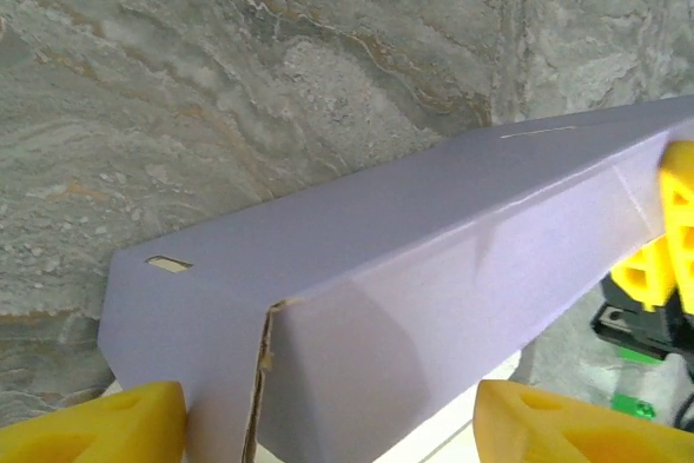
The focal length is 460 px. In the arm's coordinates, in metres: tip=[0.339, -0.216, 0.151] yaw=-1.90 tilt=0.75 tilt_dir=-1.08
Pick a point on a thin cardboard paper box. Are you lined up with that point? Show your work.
Thin cardboard paper box: at (370, 291)
Going straight down, the gripper lands at: (329, 407)
Gap right in the image ≈ 0.003 m
Gap up in the image ≈ 0.024 m
Image right, in the arm's axes = (cos(yaw), sin(yaw)) = (cos(-1.90), sin(-1.90)) = (-0.323, -0.946)
Image up, in the arm's axes = (-sin(yaw), cos(yaw)) = (0.946, -0.323)
Move = gap right × image right + gap up × image up = 0.003 × (-0.323, -0.946) + 0.024 × (0.946, -0.323) = (0.022, -0.011) m
New position = tip + move = (0.339, -0.216) + (0.022, -0.011) = (0.361, -0.227) m
Distance to move = √(0.022² + (-0.011)²) = 0.025 m
Lined up (within 0.02 m)? 0.025 ≥ 0.02, so no
